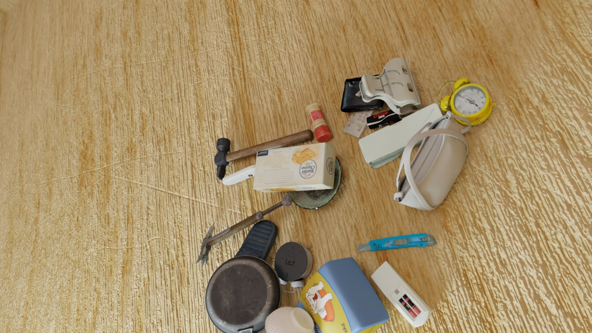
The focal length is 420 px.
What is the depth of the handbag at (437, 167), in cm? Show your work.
Endpoints: (451, 112), (411, 207)
Actual size ≈ 20.2 cm
Size in the image = √((451 - 411)² + (207 - 112)²) = 103 px
Distance = focal length · actual size / size in the image = 420 · 20.2 / 103 = 82.4 cm
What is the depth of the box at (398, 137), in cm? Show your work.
Endpoints: (362, 154), (442, 114)
Actual size ≈ 20.4 cm
Size in the image = √((442 - 362)² + (154 - 114)²) = 89 px
Distance = focal length · actual size / size in the image = 420 · 20.4 / 89 = 96.3 cm
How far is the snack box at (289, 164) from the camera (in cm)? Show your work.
Endpoints: (254, 169), (335, 165)
Actual size ≈ 19.9 cm
Size in the image = √((335 - 254)² + (169 - 165)²) = 81 px
Distance = focal length · actual size / size in the image = 420 · 19.9 / 81 = 103.2 cm
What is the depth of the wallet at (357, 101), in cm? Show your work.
Endpoints: (341, 102), (384, 102)
Actual size ≈ 10.6 cm
Size in the image = 384 - 341 = 43 px
Distance = focal length · actual size / size in the image = 420 · 10.6 / 43 = 103.5 cm
